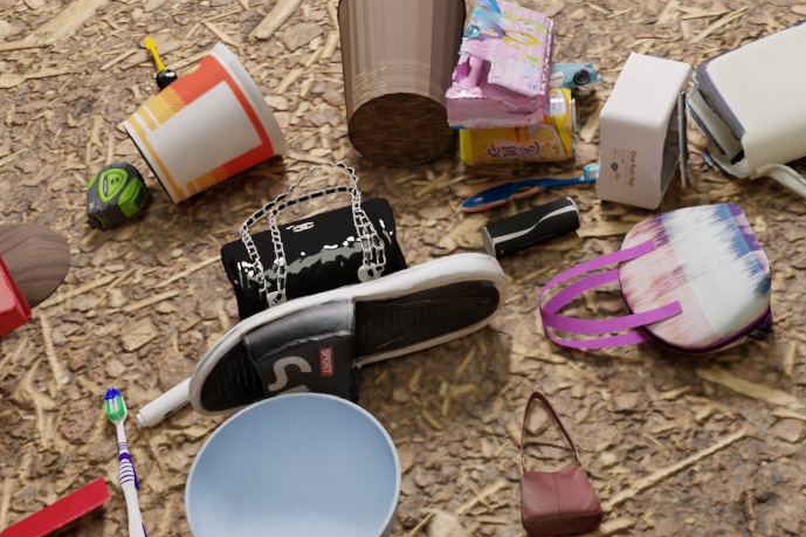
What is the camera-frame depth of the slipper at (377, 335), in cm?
82.8
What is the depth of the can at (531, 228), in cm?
92.6
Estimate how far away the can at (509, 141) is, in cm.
99.3
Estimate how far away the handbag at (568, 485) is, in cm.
77.6
